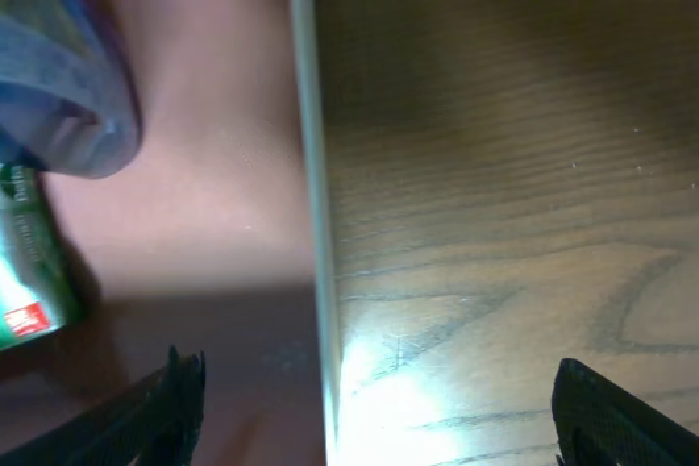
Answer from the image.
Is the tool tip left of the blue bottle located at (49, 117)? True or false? false
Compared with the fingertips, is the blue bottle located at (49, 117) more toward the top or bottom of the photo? top
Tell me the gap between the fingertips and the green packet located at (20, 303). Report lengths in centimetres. 15.2cm
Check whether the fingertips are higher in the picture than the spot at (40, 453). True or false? true
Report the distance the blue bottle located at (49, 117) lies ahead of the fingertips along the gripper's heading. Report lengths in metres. 0.061m
